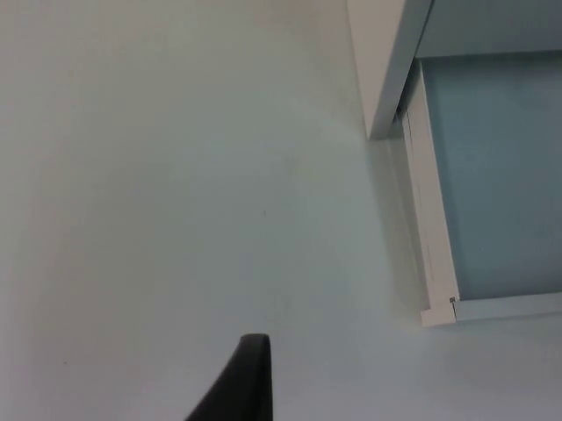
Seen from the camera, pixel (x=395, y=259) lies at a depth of 0.401 metres.
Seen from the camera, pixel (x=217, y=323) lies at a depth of 0.384 metres.
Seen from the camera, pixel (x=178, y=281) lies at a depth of 0.397 metres.
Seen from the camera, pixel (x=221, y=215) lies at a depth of 0.417 metres.
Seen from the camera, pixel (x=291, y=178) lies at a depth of 0.429 metres.
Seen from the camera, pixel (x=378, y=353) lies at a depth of 0.375 metres.
